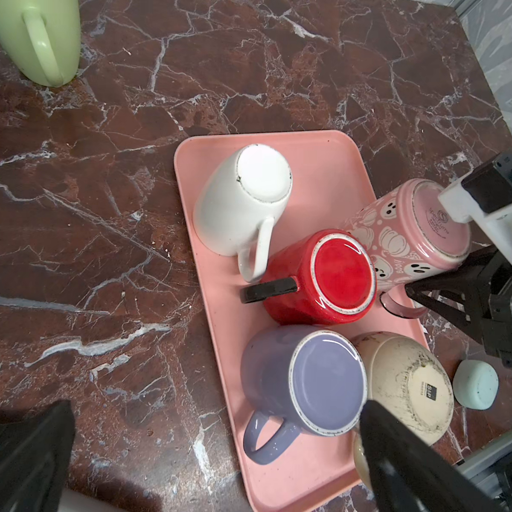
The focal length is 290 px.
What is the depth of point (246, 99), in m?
0.391
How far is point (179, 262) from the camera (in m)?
0.310
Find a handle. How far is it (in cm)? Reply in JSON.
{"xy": [262, 455], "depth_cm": 23.2}
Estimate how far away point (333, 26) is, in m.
0.484
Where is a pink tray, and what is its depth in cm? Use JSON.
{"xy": [288, 486], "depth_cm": 28.4}
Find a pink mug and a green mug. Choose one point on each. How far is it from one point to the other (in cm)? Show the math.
Pink mug: pixel (416, 244), depth: about 24.8 cm
Green mug: pixel (35, 27), depth: about 22.7 cm
Gap in the image plane: about 35.4 cm
Depth gap = 24.8 - 22.7 = 2.1 cm
Total distance = sqrt(gap in the image plane^2 + depth gap^2) = sqrt(35.4^2 + 2.1^2) = 35.5 cm
